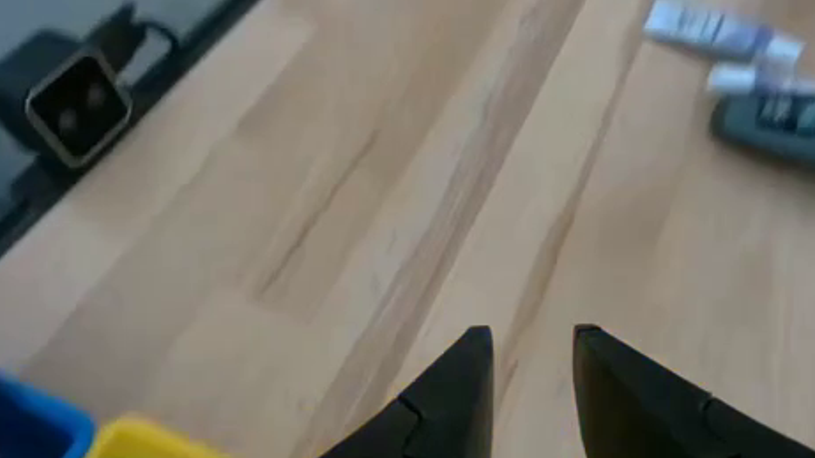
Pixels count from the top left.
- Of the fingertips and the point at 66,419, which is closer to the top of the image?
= the fingertips
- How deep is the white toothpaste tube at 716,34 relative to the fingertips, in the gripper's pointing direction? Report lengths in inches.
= 12.7
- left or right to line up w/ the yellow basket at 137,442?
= left
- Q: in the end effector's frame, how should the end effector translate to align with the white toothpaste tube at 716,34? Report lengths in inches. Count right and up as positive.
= [6.1, 2.3]
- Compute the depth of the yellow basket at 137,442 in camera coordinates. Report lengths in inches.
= 7.0
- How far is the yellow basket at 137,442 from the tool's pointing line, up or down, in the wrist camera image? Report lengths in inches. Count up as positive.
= -2.4
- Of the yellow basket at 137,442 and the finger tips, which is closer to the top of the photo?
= the finger tips
